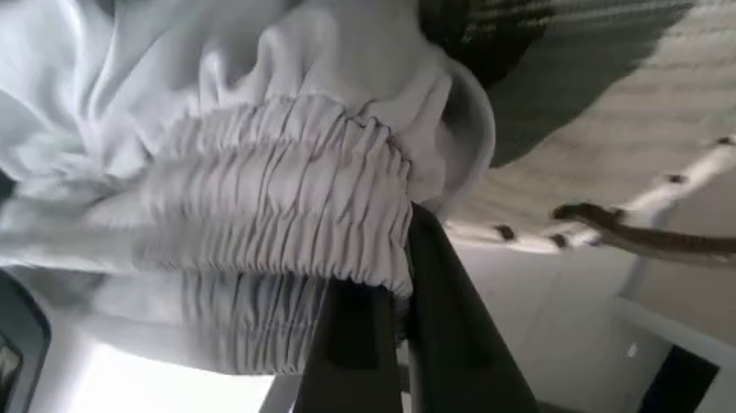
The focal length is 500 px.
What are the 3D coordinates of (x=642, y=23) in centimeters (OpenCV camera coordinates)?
(22.8, -15.2, 42.4)

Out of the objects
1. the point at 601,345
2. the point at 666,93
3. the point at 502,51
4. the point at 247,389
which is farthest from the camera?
the point at 601,345

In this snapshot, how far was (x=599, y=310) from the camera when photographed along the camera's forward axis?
2.968ft

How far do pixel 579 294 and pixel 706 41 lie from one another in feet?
1.977

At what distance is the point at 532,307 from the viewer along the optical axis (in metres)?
0.848

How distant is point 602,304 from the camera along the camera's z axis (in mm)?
902

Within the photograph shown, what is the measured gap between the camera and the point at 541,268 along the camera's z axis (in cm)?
83.2

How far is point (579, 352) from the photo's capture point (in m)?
0.920

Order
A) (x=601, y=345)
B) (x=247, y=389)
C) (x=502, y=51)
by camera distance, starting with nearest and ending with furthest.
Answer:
(x=502, y=51) < (x=247, y=389) < (x=601, y=345)

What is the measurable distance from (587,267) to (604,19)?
518 millimetres

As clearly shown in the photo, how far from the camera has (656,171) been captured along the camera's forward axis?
0.880 ft

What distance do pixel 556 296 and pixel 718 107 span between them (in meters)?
0.617

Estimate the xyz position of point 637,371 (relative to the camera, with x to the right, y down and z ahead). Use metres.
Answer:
(0.537, 0.328, 0.981)

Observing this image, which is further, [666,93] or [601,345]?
[601,345]

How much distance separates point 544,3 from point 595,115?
219 millimetres

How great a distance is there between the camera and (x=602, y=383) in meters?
0.967

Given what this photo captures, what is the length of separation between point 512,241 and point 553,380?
0.800 m

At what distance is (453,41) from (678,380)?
2.626ft

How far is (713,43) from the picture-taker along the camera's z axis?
35.0 cm

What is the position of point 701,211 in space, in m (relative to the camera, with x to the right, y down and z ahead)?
(0.542, 0.008, 0.817)

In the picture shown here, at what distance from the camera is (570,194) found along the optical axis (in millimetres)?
277

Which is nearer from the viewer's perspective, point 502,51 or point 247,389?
point 502,51
